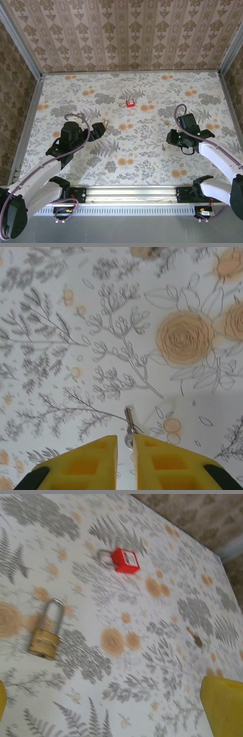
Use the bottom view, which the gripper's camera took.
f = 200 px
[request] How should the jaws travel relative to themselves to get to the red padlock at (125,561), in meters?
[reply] The red padlock at (125,561) is 0.045 m right, 0.009 m up and 0.275 m forward.
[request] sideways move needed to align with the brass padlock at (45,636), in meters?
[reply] That's 0.058 m left.
